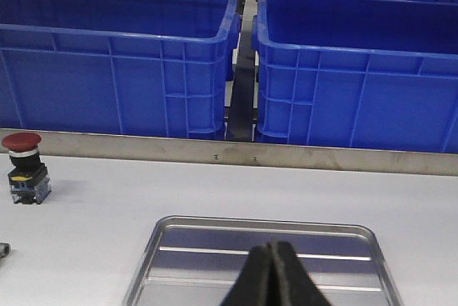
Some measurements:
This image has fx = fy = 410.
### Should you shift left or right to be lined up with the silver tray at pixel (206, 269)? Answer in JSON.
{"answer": "left"}

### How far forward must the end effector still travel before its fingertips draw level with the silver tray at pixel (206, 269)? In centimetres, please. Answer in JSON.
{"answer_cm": 23.3}

